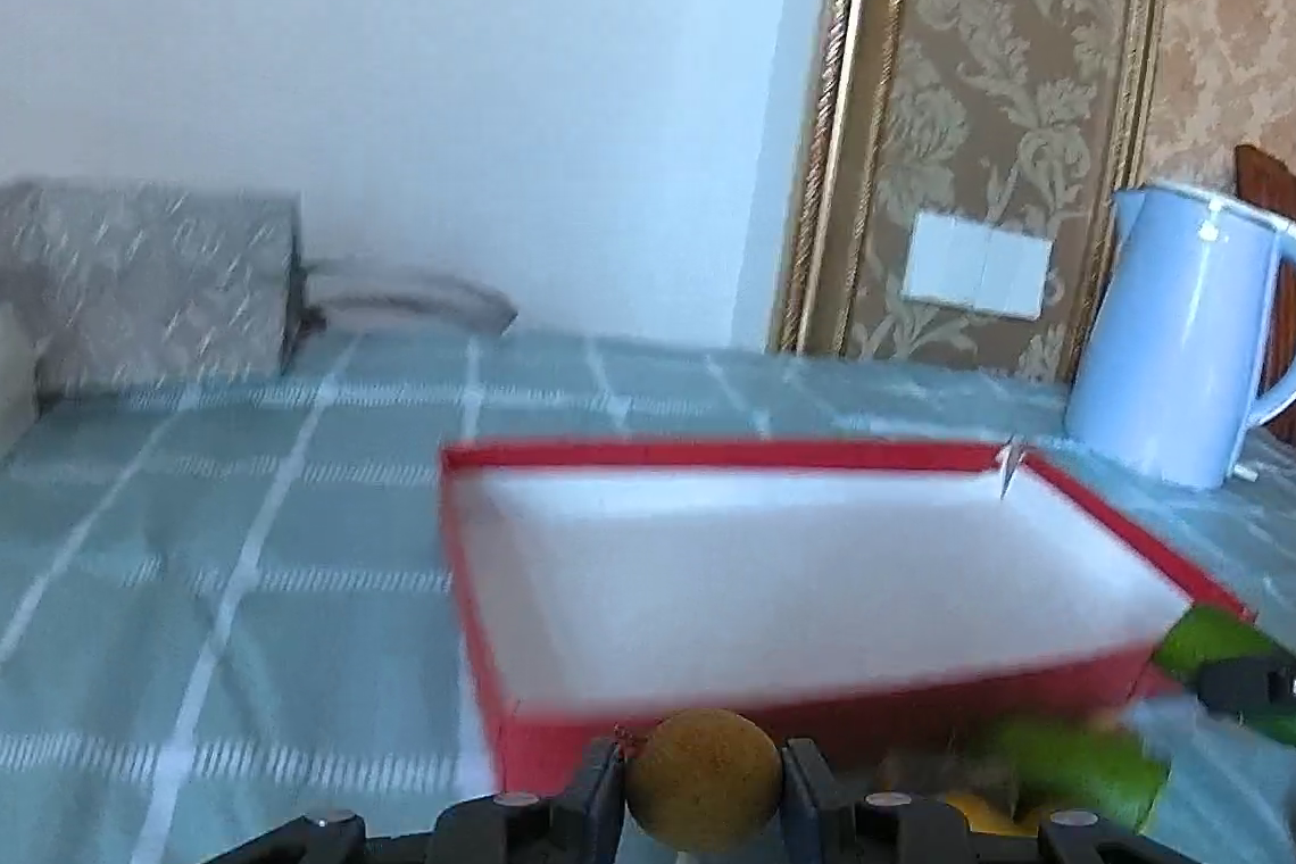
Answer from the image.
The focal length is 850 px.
Compared to 60 millimeters, is the yellow fruit at (706, 775) wider? (Y/N)
N.
Let me know the depth of the red box at (864, 596).
349 millimeters.
I want to know how far the yellow fruit at (706, 775) is from the grey patterned bag at (131, 283).
494 millimeters.
